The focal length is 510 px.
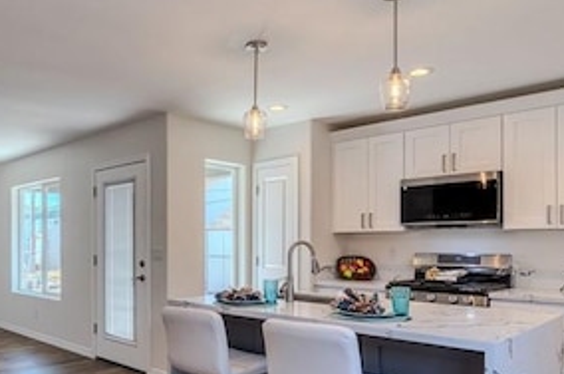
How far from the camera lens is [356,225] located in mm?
5300

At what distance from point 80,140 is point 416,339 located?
464cm

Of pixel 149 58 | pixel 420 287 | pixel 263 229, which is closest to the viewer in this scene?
pixel 149 58

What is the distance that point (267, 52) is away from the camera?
3474 millimetres

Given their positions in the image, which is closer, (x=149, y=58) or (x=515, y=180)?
(x=149, y=58)

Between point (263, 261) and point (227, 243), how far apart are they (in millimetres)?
433

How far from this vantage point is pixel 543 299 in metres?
4.03

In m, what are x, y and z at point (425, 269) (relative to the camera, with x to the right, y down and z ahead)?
(1.24, 0.78, 4.98)

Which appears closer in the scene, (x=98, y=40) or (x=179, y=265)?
(x=98, y=40)

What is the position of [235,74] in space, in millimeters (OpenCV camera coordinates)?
(-384, -793, 3837)

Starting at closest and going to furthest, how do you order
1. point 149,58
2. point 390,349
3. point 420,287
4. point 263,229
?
point 390,349
point 149,58
point 420,287
point 263,229

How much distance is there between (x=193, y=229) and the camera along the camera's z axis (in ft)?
15.9

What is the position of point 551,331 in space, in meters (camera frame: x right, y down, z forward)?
(1.21, 0.70, 2.65)

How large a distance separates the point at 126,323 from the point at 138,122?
6.82ft

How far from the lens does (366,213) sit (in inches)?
206

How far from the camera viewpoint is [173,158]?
187 inches

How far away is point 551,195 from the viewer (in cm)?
439

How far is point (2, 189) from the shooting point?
7094 millimetres

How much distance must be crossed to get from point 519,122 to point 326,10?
7.60 ft

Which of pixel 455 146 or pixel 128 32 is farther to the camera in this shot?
pixel 455 146

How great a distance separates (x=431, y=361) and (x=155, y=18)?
2.23m

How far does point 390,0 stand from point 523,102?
84.6 inches

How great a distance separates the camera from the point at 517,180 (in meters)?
4.54
